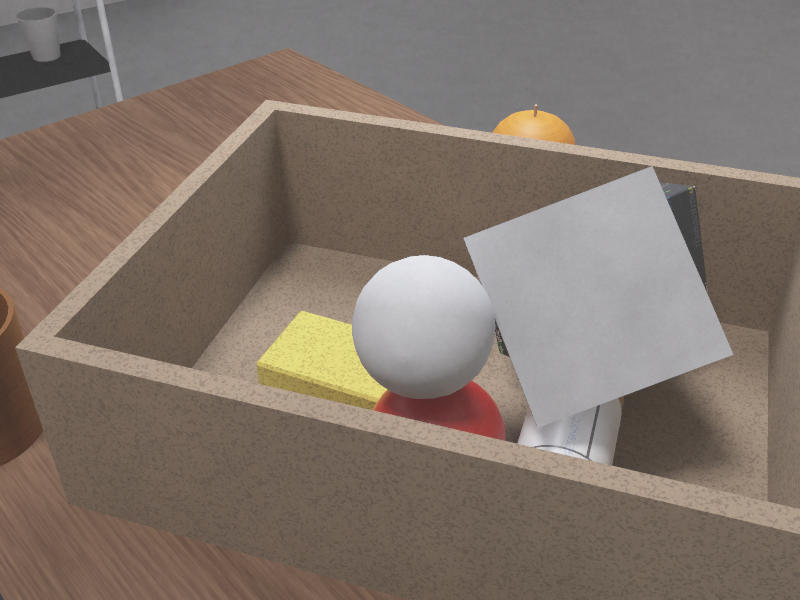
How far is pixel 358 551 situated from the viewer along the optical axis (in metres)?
0.47

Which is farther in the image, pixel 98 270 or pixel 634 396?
pixel 634 396

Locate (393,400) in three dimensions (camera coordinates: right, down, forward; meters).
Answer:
(-0.004, 0.055, 0.493)

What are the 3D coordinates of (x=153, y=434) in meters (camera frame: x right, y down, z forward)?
(-0.126, 0.069, 0.463)

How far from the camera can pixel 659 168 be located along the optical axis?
1.971 feet

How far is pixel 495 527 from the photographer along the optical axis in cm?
42.1

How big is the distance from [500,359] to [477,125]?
1.70 meters

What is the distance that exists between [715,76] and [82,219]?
2.12m

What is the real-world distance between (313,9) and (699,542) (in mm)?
2734

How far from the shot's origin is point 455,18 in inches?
111.14

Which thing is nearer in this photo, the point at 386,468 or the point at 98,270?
the point at 386,468

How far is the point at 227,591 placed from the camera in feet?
1.58

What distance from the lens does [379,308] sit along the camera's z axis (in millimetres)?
444

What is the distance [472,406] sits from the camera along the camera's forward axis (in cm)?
48.5

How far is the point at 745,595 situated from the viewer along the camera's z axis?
395 mm

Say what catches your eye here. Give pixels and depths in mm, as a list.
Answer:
- tile (597, 297): 474 mm

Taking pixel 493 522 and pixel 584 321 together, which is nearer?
pixel 493 522

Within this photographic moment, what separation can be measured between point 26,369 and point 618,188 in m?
0.32
